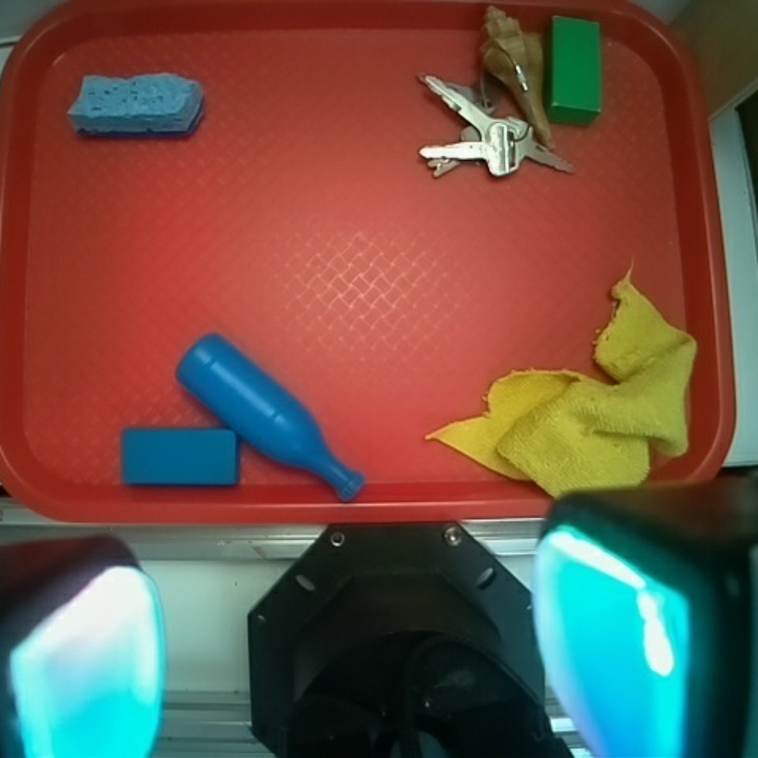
I'm about to grab the smooth solid-blue rectangular block at x=179, y=458. How wide is it? I need it in mm. Around 30 millimeters.
I'd like to know the distance between the crumpled yellow cloth at x=585, y=414 and the smooth solid-blue rectangular block at x=179, y=458. I need it in mm. Around 211 millimeters.
What's the range from the camera to the smooth solid-blue rectangular block at x=179, y=458? I need it in mm. Around 269 millimeters.
Along the viewing direction, how far away is the blue bottle-shaped pin? I need it in mm. Around 258 millimeters.
the depth at the tan seashell? I need it in mm. Around 278 millimeters.
